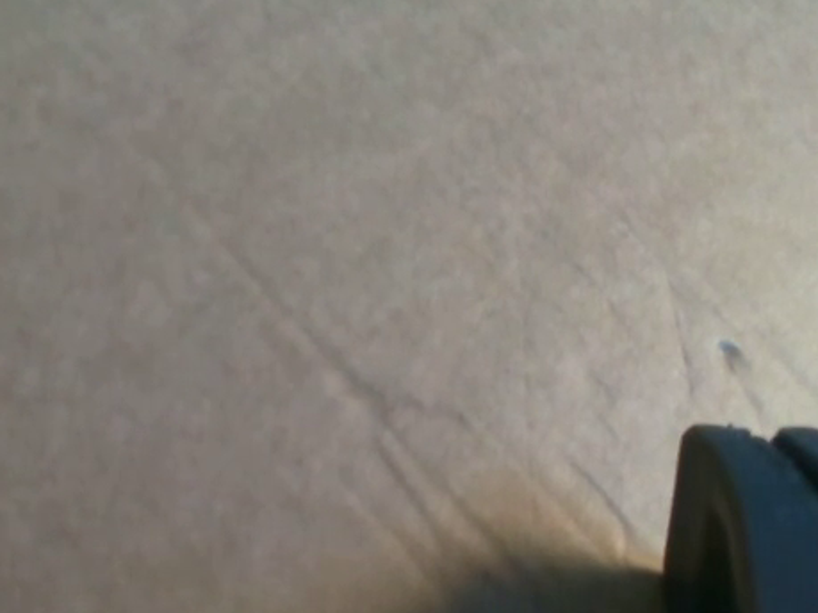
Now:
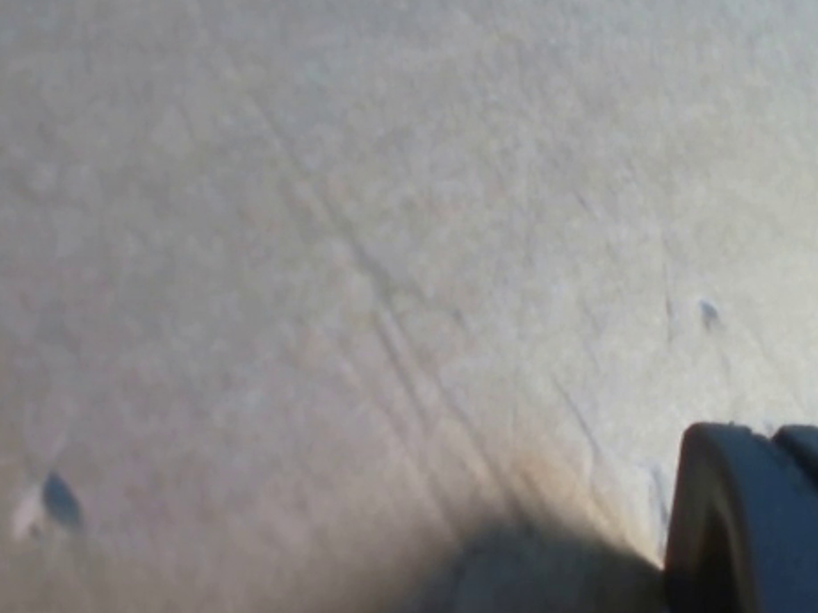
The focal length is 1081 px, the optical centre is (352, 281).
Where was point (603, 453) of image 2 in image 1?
[634, 528]
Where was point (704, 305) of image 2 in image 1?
[725, 345]
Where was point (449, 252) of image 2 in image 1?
[444, 354]
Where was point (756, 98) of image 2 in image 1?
[754, 112]
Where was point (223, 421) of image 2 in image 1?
[233, 584]
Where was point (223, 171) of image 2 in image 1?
[204, 329]
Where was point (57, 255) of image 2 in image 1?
[50, 455]
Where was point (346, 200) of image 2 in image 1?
[331, 327]
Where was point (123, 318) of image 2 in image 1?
[121, 502]
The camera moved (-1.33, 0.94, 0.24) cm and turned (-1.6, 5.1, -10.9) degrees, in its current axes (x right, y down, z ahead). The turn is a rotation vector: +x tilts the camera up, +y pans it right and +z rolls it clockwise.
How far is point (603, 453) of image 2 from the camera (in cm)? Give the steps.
Same point in image 1: (634, 528)
Lens distortion: small
Corrected for the turn = (634, 528) rotated by (1.6, -5.1, 10.9) degrees = (485, 531)
Parallax in x = 485 - 603 = -118 px
Pixels from centre = 485 - 352 = 133 px
Depth = (focal length * move right - pixels from centre * move ahead) / parallax = (1081 * (-1.33) - 133 * 0.24) / (-118) = (-1437.73 - 31.92) / (-118) = -1469.65 / (-118) = 12.5 cm
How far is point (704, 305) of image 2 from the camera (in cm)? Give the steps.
Same point in image 1: (725, 345)
Lens distortion: small
Corrected for the turn = (725, 345) rotated by (1.6, -5.1, 10.9) degrees = (605, 372)
Parallax in x = 605 - 704 = -99 px
Pixels from centre = 605 - 352 = 253 px
Depth = (focal length * move right - pixels from centre * move ahead) / parallax = (1081 * (-1.33) - 253 * 0.24) / (-99) = (-1437.73 - 60.72) / (-99) = -1498.45 / (-99) = 15.1 cm
